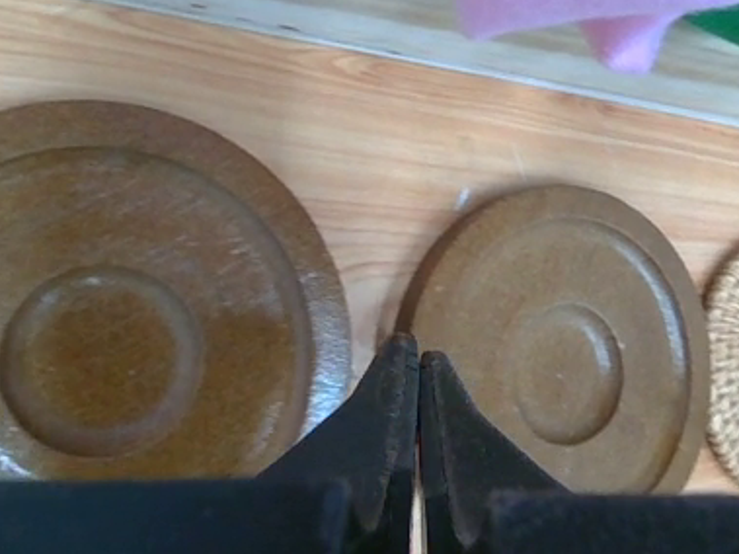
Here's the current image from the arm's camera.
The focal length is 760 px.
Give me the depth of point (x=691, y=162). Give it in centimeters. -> 25.2cm
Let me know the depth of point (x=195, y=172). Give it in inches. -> 6.8in
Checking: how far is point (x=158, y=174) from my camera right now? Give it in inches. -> 6.7in
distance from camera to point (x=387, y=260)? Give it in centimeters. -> 20.4cm
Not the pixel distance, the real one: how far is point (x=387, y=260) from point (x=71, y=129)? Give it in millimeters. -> 83mm
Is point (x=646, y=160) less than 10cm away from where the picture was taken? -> No
